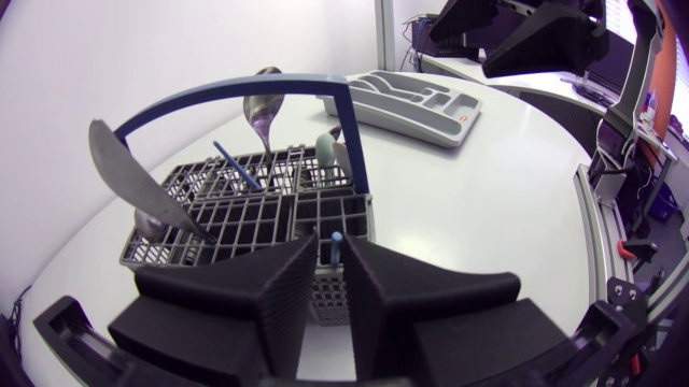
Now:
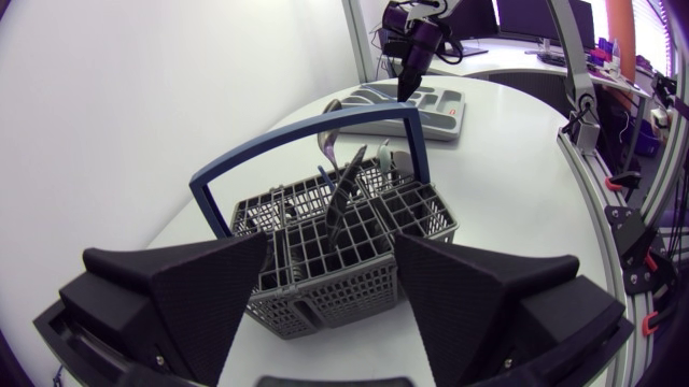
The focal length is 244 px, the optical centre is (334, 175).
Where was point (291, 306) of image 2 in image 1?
hidden
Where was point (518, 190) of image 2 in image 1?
[511, 227]
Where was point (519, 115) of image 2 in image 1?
[538, 139]
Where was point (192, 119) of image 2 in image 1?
[187, 78]
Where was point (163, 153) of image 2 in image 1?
hidden
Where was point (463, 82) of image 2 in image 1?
[486, 91]
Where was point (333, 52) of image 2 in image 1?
[358, 35]
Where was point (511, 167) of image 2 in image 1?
[512, 196]
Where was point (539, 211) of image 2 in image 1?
[530, 260]
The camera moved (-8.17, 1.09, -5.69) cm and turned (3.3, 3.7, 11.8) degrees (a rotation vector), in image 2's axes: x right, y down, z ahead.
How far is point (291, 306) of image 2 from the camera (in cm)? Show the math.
In image 1: hidden, so can't triangulate
Depth by eye ≈ 19.6 cm
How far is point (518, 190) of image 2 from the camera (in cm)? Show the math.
In image 1: (511, 227)
Lens distortion: too large to triangulate
Depth by eye ≈ 33.9 cm
